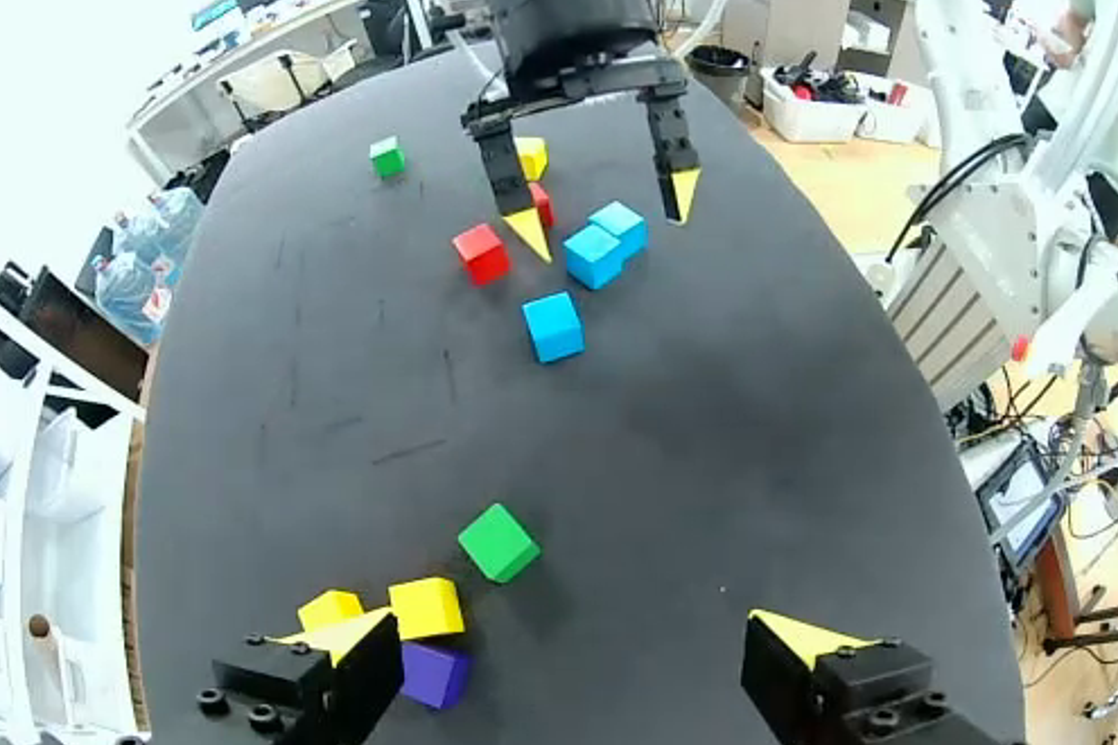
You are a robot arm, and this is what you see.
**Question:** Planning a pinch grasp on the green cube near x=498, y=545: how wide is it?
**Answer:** From the image, the width of the green cube near x=498, y=545 is estimated at 3.6 cm.

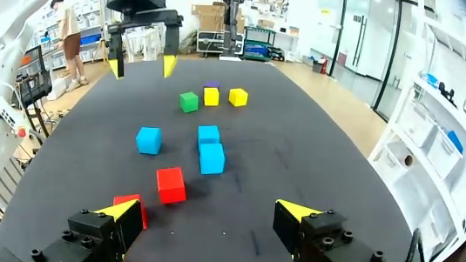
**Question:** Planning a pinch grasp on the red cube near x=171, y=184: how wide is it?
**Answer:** From the image, the width of the red cube near x=171, y=184 is estimated at 2.9 cm.

